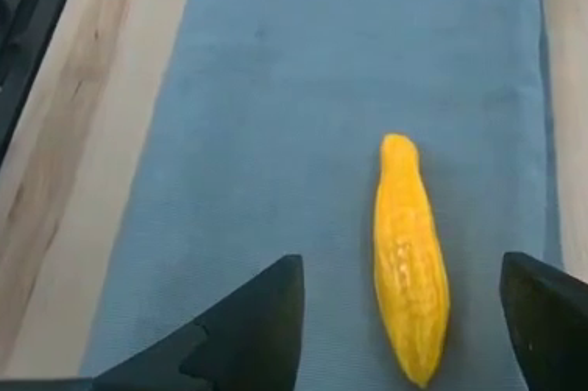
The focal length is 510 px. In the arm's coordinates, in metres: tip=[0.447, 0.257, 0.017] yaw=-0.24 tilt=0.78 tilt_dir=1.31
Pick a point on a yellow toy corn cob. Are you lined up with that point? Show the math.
Yellow toy corn cob: at (412, 281)
Where the gripper would land if lowered vertically: (399, 283)
Offset right in the picture ~ 0.004 m
Offset up in the picture ~ 0.001 m
Picture right, in the arm's axes = (cos(yaw), sin(yaw)) = (cos(-0.24), sin(-0.24)) = (0.971, -0.238)
Picture up, in the arm's axes = (-sin(yaw), cos(yaw)) = (0.238, 0.971)
Move = offset right * picture right + offset up * picture up = 0.004 * (0.971, -0.238) + 0.001 * (0.238, 0.971) = (0.004, 0.000) m
Target = tip + move = (0.447, 0.257) + (0.004, 0.000) = (0.451, 0.257) m
Length of the move = sqrt(0.004**2 + 0.000**2) = 0.004 m
Lined up (within 0.02 m)? 0.004 < 0.02, so yes
